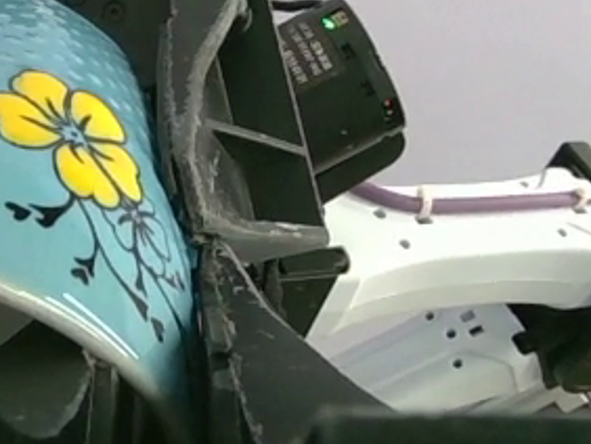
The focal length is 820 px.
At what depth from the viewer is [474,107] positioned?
0.79 m

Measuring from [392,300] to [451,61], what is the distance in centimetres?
43.8

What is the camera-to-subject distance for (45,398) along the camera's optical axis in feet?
0.25

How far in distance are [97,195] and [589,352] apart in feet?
1.37

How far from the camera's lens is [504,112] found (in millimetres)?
794

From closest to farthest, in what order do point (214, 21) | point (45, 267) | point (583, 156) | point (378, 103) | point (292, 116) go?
point (45, 267) < point (214, 21) < point (292, 116) < point (378, 103) < point (583, 156)

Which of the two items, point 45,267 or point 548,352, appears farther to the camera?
point 548,352

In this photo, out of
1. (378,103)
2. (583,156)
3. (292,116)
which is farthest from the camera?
(583,156)

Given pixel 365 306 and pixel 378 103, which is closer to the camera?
pixel 378 103

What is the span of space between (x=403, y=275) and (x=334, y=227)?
4.0cm

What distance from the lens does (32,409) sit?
0.240 feet

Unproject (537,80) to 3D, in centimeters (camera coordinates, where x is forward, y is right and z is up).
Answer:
(78.5, 22.2, 13.3)

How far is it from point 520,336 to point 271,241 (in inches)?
13.88

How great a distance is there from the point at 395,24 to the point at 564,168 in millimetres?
342

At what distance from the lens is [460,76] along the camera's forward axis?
0.78 metres

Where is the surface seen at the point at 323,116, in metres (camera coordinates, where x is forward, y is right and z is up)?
(0.287, 0.009, 0.037)

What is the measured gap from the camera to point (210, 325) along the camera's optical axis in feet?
0.34

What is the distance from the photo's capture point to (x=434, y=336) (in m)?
0.51

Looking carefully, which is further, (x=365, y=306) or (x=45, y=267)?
(x=365, y=306)

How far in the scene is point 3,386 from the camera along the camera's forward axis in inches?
3.14

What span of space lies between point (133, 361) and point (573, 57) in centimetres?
75.5

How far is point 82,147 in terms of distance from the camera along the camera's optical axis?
0.368ft

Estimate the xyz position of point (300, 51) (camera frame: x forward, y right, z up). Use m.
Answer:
(0.285, 0.001, 0.060)
